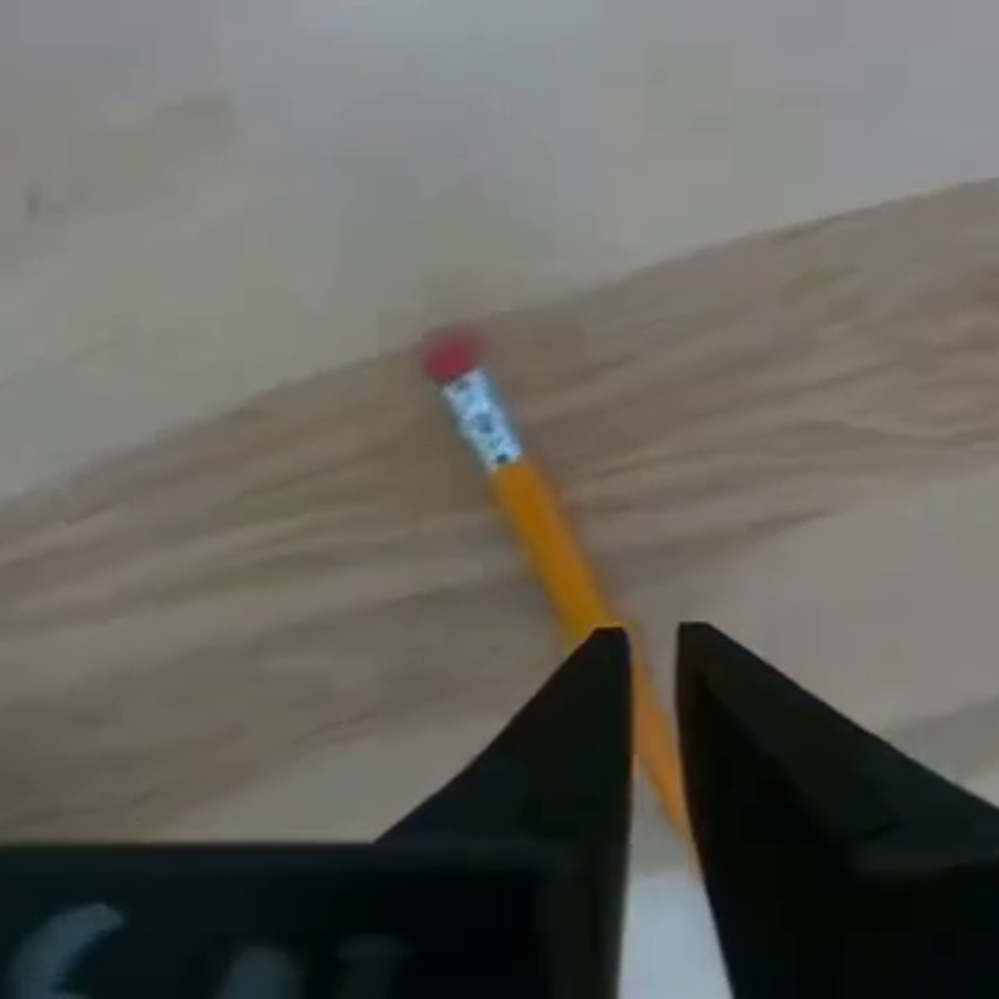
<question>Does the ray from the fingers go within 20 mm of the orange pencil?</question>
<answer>No</answer>
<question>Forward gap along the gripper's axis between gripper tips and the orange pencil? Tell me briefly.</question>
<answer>Around 40 mm forward.</answer>
